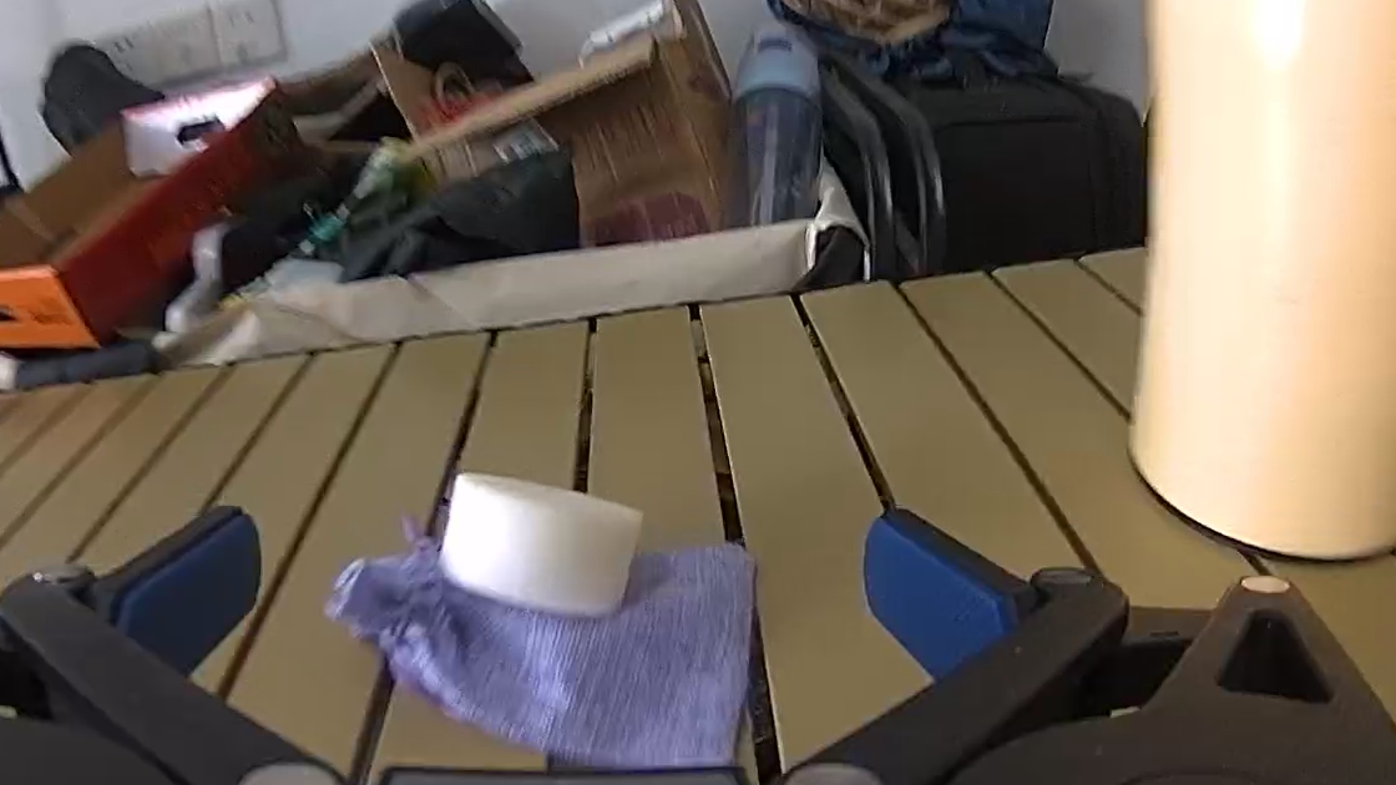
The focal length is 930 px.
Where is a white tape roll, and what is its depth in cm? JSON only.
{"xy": [525, 543], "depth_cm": 26.6}
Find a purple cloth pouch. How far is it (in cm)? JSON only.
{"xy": [642, 684], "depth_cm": 25.9}
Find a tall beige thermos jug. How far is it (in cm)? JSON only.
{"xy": [1328, 26], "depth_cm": 18.7}
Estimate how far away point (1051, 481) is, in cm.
31.9
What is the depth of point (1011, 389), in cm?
38.9
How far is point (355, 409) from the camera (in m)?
0.492
